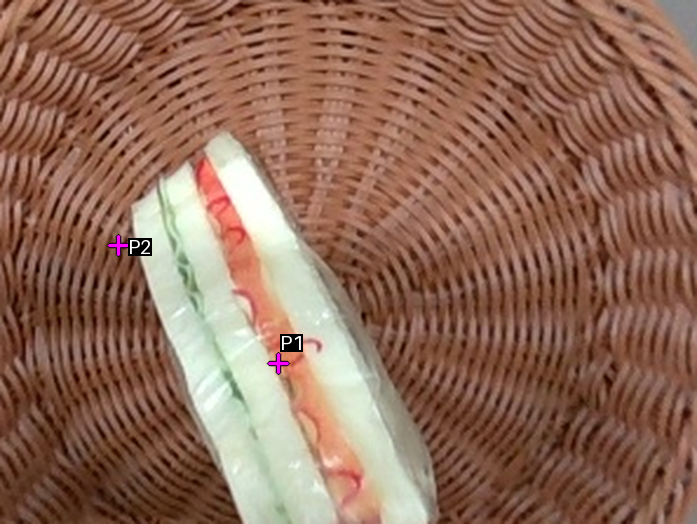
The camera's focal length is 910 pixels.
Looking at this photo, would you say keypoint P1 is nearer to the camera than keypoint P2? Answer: Yep
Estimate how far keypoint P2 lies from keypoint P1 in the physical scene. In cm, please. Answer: 9.8 centimeters
